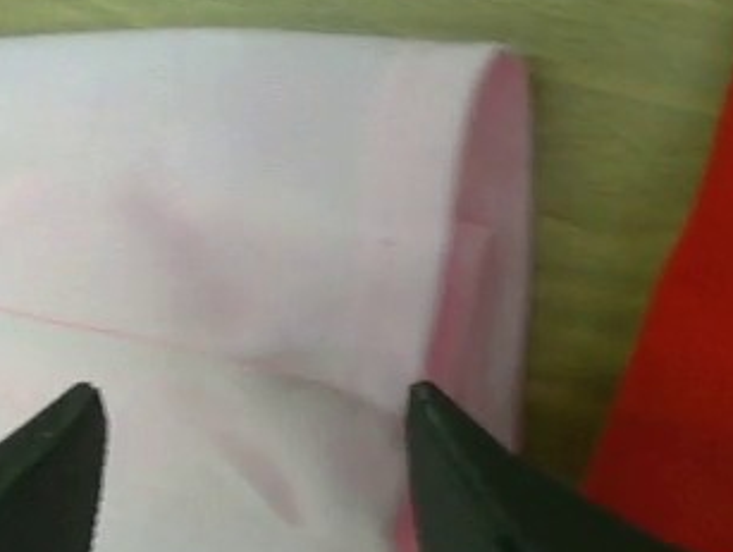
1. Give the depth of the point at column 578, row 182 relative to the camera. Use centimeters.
17.6 cm
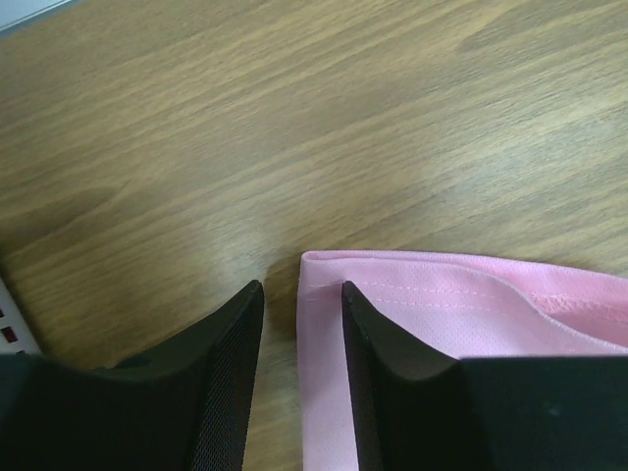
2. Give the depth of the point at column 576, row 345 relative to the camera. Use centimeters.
14.8 cm
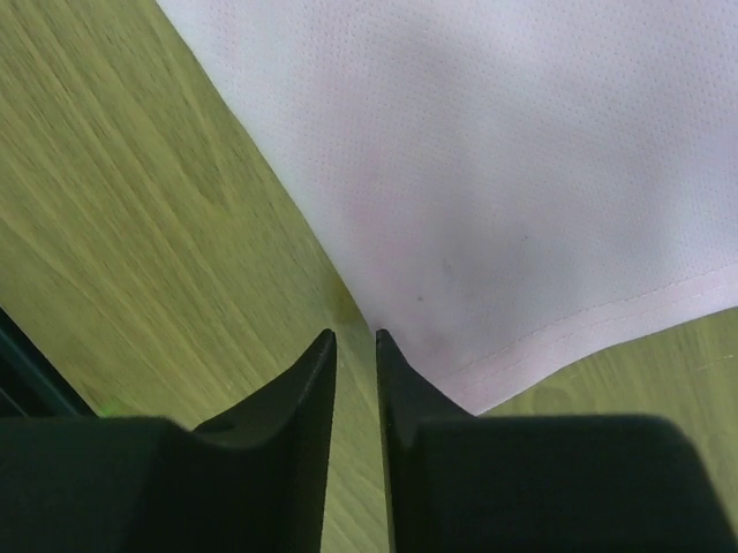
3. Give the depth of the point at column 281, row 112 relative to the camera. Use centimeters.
12.6 cm
